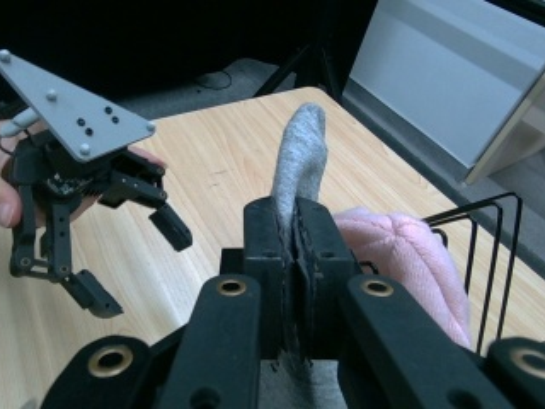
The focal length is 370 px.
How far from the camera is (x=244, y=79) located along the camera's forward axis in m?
1.714

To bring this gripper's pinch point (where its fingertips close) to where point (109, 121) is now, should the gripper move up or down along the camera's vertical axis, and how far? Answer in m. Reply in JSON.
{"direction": "up", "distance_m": 0.058}

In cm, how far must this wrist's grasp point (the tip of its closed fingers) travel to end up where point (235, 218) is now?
35.3

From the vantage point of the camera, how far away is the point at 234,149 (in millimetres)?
553

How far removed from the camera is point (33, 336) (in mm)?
327

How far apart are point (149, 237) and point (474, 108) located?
1381mm

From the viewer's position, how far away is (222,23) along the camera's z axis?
146.4 centimetres

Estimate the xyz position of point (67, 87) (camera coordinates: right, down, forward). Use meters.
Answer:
(-0.117, -0.067, 0.203)

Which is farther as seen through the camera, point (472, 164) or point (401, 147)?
point (401, 147)

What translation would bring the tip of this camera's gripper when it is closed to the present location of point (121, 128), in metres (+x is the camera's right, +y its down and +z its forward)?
(-0.094, -0.055, 0.107)

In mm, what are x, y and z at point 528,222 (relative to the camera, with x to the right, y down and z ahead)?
(953, 67, 1425)

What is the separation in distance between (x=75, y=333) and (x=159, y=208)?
0.514 ft

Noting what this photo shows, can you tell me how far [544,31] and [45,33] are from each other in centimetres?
152.3

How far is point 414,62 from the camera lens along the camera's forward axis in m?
1.539

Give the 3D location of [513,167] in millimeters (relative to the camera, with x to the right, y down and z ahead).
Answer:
(1042, -159, 1656)

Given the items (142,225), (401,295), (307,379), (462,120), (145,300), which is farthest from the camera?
(462,120)

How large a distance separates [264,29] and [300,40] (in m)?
0.175

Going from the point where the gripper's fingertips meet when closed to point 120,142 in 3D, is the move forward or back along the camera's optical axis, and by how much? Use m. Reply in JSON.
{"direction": "forward", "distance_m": 0.103}

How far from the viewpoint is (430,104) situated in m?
1.550

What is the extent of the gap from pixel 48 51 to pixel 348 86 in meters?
1.309

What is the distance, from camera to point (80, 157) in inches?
7.71

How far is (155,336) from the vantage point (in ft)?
1.139

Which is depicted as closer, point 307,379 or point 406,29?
point 307,379

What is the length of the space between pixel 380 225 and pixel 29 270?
0.693 ft

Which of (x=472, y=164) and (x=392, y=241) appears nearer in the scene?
(x=392, y=241)

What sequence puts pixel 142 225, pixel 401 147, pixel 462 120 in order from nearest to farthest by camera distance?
pixel 142 225
pixel 462 120
pixel 401 147

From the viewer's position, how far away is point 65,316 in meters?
0.345
